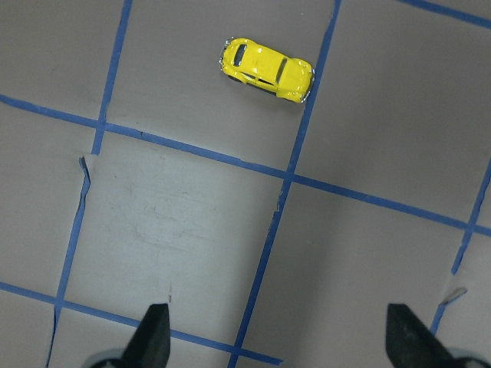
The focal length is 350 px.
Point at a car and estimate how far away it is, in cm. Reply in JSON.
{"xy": [249, 63], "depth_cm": 40.1}
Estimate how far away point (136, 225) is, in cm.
44.7
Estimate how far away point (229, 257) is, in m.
0.452
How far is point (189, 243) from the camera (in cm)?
44.9
